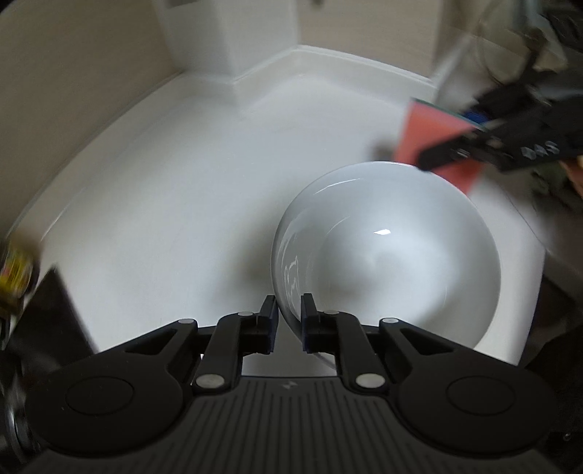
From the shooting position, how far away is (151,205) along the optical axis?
0.279m

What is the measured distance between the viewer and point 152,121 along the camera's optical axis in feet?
1.133

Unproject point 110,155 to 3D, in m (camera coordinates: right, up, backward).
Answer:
(-0.259, 0.125, -0.314)

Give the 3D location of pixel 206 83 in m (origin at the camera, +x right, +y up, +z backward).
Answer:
(-0.112, 0.209, -0.302)

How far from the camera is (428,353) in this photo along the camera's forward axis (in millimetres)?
76

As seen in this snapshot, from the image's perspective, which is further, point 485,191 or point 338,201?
point 485,191

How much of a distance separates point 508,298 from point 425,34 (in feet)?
0.955

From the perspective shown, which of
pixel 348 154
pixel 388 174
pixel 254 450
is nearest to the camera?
pixel 254 450

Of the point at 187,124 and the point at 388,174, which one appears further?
the point at 187,124

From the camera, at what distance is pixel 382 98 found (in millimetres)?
314

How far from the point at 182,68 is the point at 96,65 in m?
0.123

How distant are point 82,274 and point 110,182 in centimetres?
13.4

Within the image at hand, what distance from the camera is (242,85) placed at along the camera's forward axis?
297 mm

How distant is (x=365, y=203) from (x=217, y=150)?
0.203 meters

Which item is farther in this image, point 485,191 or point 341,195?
point 485,191

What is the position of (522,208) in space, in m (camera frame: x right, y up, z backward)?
(0.280, 0.042, -0.242)

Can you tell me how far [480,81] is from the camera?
389 millimetres

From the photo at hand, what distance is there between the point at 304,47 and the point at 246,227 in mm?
283

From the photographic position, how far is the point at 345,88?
0.333 metres

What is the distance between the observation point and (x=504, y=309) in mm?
190

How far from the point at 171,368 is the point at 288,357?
0.139 m

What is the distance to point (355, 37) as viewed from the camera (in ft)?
0.881

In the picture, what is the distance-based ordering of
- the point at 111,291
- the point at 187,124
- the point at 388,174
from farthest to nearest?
the point at 187,124, the point at 111,291, the point at 388,174
